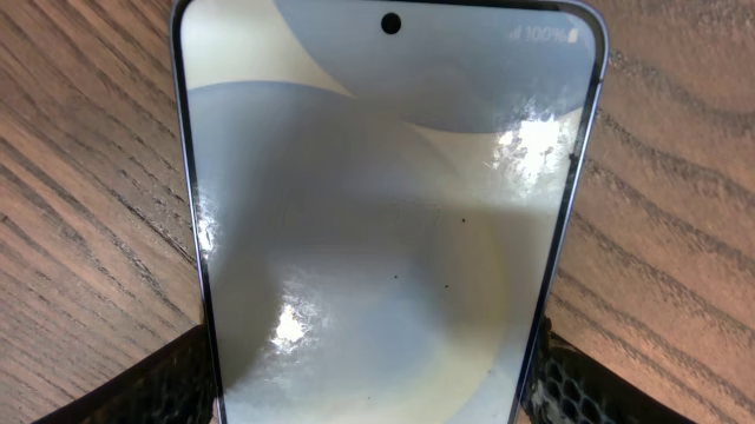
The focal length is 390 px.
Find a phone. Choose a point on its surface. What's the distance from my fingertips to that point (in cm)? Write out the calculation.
Where the fingertips would meet: pixel (374, 348), depth ≈ 9.5 cm
Phone: pixel (386, 117), depth ≈ 6.9 cm
Ahead = object depth - fingertip depth = 6.9 - 9.5 = -2.6 cm
Right of the fingertips ≈ 0.2 cm
Down from the fingertips ≈ -5.1 cm
Total distance = sqrt(ahead^2 + right^2 + down^2) = sqrt((-2.6)^2 + 0.2^2 + (-5.1)^2) = 5.7 cm
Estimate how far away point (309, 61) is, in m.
0.07
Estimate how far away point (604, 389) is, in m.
0.07
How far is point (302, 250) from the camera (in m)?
0.08
